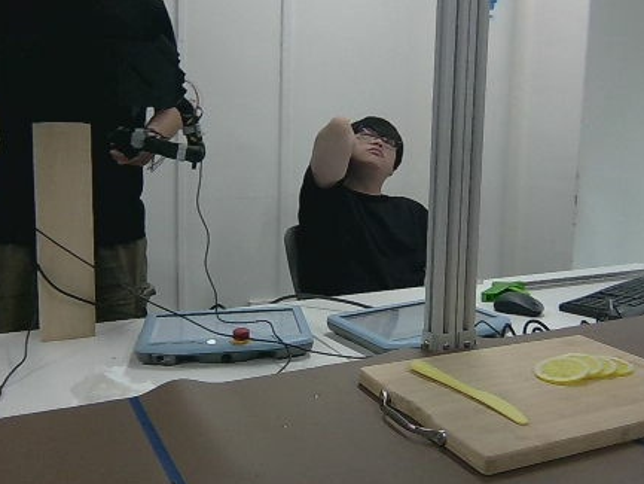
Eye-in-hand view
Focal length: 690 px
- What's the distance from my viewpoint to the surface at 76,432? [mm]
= 661
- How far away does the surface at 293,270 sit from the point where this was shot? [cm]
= 213.6
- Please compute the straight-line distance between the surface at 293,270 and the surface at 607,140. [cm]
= 141.2
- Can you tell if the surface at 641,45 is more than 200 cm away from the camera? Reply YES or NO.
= YES.
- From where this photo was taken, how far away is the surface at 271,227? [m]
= 2.847
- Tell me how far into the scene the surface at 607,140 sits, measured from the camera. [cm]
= 267.8
